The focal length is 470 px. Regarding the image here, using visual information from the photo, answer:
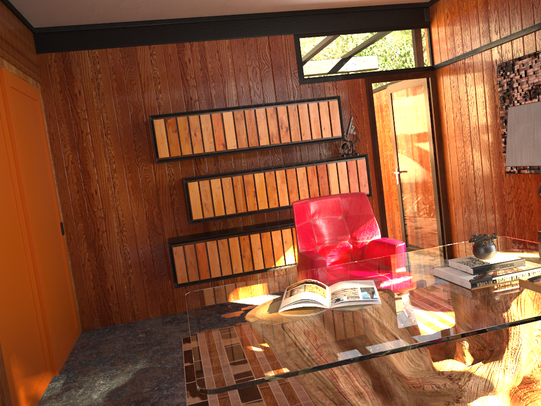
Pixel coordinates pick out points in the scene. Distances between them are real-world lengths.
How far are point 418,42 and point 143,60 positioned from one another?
263cm

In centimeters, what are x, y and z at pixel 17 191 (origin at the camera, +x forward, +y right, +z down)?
(301, -163, -8)

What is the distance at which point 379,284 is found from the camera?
217 cm

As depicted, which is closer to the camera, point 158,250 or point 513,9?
point 513,9

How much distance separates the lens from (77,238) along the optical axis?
4031mm

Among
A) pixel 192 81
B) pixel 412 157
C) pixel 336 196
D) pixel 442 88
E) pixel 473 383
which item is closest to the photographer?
pixel 473 383

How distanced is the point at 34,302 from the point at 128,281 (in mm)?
1132

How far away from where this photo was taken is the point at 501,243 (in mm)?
2623

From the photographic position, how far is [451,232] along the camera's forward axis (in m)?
4.75

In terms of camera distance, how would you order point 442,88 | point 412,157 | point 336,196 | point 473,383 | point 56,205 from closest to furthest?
point 473,383 < point 336,196 < point 56,205 < point 442,88 < point 412,157

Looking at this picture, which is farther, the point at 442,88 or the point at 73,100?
the point at 442,88

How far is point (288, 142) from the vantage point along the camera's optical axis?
4.07 m

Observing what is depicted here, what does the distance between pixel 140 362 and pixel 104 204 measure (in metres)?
1.47

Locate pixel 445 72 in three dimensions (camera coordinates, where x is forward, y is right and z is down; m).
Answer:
(4.46, 1.67, -1.25)

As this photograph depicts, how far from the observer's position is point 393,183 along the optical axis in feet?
19.2

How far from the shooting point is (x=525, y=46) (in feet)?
11.4

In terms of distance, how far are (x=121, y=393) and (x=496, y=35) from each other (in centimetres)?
378

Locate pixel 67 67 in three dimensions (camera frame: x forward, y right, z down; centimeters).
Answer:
(393, -170, -113)

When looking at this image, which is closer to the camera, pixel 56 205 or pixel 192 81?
pixel 56 205

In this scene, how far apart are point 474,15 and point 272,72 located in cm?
178

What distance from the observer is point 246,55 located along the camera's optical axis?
13.9 ft

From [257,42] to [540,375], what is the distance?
3372mm

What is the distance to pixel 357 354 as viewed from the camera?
1460 mm
